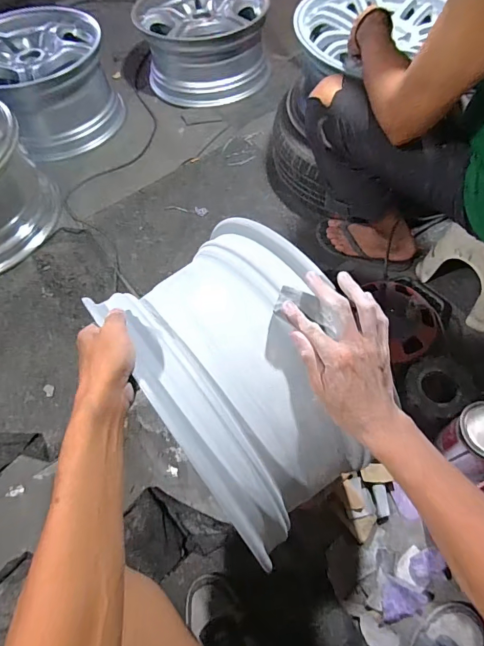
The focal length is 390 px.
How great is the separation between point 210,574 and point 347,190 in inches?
29.81

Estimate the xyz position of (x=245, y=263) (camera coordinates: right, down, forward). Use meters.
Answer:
(0.006, -0.073, 0.494)

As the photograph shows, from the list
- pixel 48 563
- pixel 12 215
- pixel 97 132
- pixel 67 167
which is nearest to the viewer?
pixel 48 563

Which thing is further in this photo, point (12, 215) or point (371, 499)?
point (12, 215)

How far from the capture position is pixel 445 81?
52.6 cm

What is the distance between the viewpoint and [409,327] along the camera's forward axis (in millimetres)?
809

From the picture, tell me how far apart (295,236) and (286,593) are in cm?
80.5

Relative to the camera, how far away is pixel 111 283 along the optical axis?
1.01 metres

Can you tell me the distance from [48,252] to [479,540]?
3.615ft

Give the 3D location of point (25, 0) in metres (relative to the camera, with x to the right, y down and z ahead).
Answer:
(-0.937, -1.399, 1.803)

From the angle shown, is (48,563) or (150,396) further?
(150,396)

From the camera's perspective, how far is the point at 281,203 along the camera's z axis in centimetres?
112.4

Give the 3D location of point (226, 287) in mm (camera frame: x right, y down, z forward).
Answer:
(-18, -42, 481)

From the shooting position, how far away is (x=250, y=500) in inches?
16.04

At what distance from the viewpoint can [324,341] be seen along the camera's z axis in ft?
1.33

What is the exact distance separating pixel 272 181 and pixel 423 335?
64.2 centimetres

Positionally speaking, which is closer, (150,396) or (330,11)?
(150,396)

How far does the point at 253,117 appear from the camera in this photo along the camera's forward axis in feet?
4.24

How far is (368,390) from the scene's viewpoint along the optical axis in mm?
385

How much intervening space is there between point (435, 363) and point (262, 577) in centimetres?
52.5

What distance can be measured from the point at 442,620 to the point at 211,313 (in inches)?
24.66

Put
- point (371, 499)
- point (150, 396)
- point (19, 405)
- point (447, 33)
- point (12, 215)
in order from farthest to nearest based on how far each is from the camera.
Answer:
1. point (12, 215)
2. point (19, 405)
3. point (371, 499)
4. point (447, 33)
5. point (150, 396)

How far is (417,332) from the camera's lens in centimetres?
80.3
